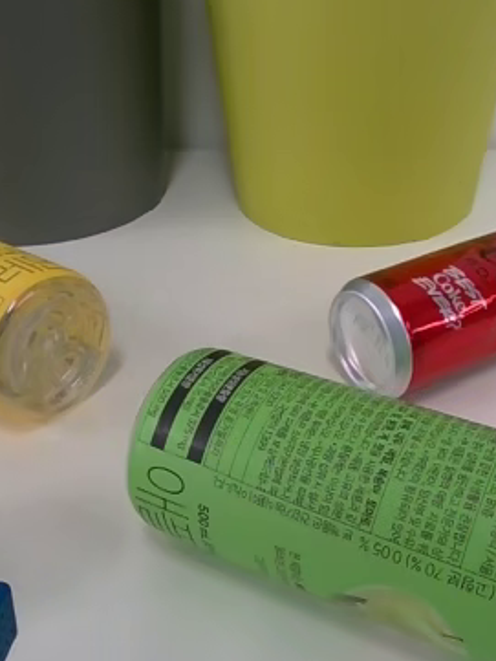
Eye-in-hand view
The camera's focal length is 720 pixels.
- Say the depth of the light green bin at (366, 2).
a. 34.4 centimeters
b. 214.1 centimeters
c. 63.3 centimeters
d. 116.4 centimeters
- a
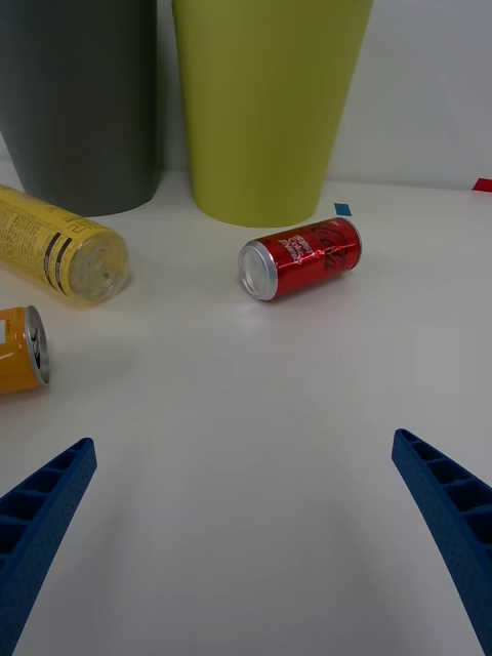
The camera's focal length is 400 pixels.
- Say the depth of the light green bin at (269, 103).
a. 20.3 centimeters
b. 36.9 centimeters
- b
